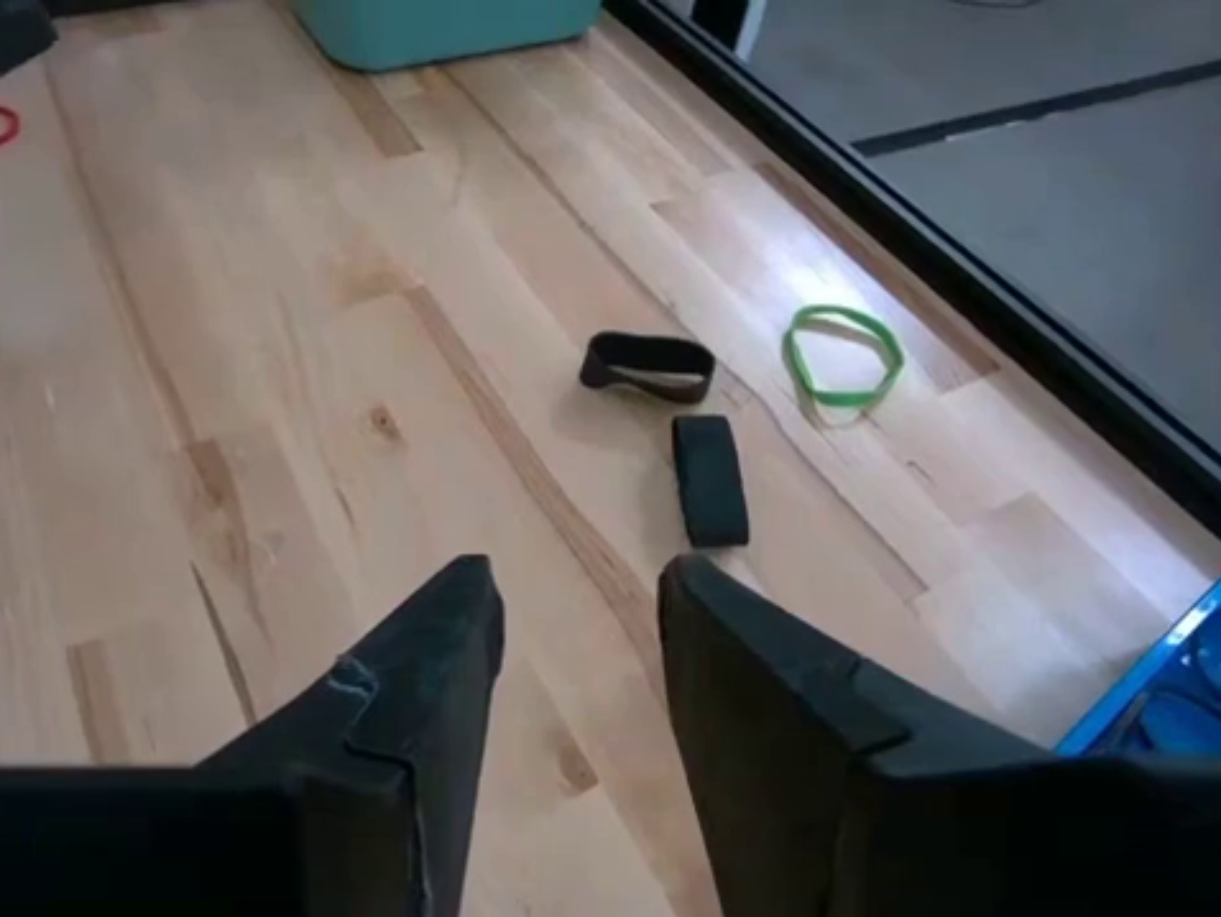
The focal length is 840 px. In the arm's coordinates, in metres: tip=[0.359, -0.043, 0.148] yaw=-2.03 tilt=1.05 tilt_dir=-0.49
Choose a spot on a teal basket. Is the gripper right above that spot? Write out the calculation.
Teal basket: at (376, 37)
Going straight down, the gripper lands at: (518, 876)
Gap right in the image: about -0.081 m
Gap up in the image: about 0.416 m
Image right, in the arm's axes = (cos(yaw), sin(yaw)) = (cos(-2.03), sin(-2.03)) = (-0.443, -0.896)
Image up, in the arm's axes = (-sin(yaw), cos(yaw)) = (0.896, -0.443)
Move = gap right * image right + gap up * image up = -0.081 * (-0.443, -0.896) + 0.416 * (0.896, -0.443) = (0.409, -0.112) m
Target = tip + move = (0.359, -0.043) + (0.409, -0.112) = (0.768, -0.155) m
Distance to move = sqrt(0.409^2 + (-0.112)^2) = 0.424 m
Lined up (within 0.02 m)? 0.424 >= 0.02, so no
